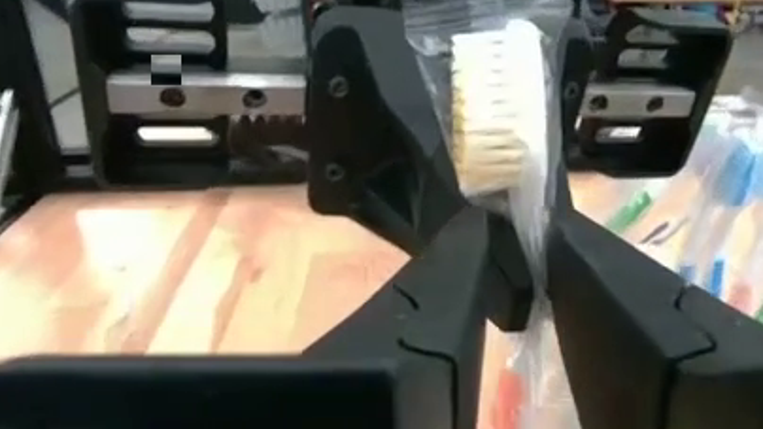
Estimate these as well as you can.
How would the gripper need to translate, in its own coordinates, for its tips to touch the wrapper @ (533, 237)?
Answer: right: 0.3cm, then down: 0.1cm, then back: 0.1cm
